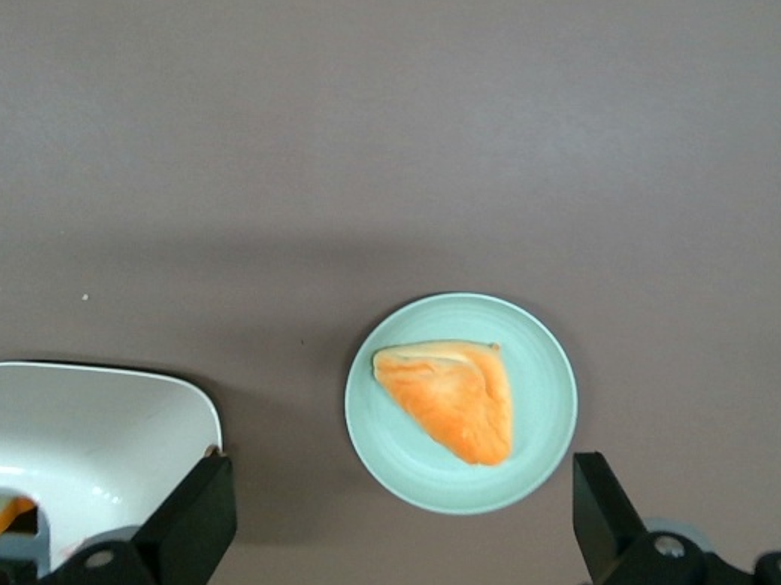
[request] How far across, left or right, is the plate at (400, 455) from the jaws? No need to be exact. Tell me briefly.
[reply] Approximately 33mm to the left.
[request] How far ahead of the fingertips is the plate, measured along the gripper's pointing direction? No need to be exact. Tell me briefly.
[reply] 347mm along the approach axis.
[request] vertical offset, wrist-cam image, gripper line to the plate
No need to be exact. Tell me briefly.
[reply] About 174mm down.
